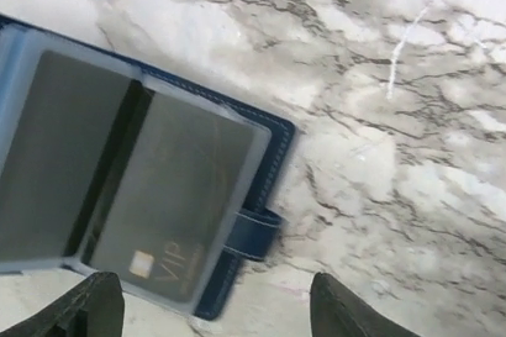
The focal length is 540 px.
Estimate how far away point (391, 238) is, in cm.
23.5
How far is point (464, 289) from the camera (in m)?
0.227
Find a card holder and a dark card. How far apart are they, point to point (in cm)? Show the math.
Card holder: pixel (38, 232), depth ~ 21.9 cm
Dark card: pixel (191, 161), depth ~ 23.3 cm
Gap in the image plane ~ 6.9 cm
Depth gap = 23.3 - 21.9 = 1.4 cm
Distance = sqrt(gap in the image plane**2 + depth gap**2) = sqrt(6.9**2 + 1.4**2) = 7.0 cm
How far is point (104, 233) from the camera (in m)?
0.241
